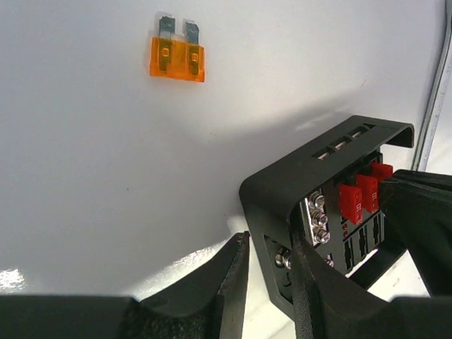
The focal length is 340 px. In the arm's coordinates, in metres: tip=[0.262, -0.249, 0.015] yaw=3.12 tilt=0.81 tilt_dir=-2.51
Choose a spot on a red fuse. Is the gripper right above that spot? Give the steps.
Red fuse: at (350, 194)
Spot straight below the gripper: (254, 236)
Error right in the picture ≈ 0.038 m
Error up in the picture ≈ 0.017 m
Picture right, in the arm's axes = (cos(yaw), sin(yaw)) = (cos(3.12), sin(3.12)) = (-1.000, 0.022)
Picture up, in the arm's axes = (-sin(yaw), cos(yaw)) = (-0.022, -1.000)
Move = error right × picture right + error up × picture up = 0.038 × (-1.000, 0.022) + 0.017 × (-0.022, -1.000) = (-0.038, -0.016) m
Goal = tip + move = (0.262, -0.249) + (-0.038, -0.016) = (0.224, -0.265) m
Distance to move = √((-0.038)² + (-0.016)²) = 0.041 m
Lined up (within 0.02 m)? 0.041 ≥ 0.02, so no
